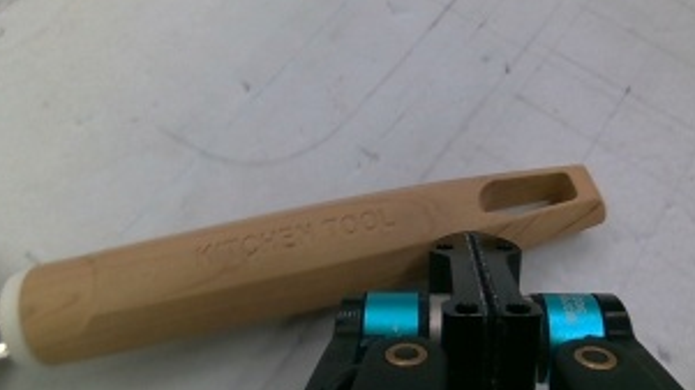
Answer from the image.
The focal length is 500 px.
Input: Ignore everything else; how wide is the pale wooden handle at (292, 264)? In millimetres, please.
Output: 21
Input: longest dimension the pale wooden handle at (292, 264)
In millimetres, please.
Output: 117
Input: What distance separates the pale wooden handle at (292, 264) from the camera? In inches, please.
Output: 3.9
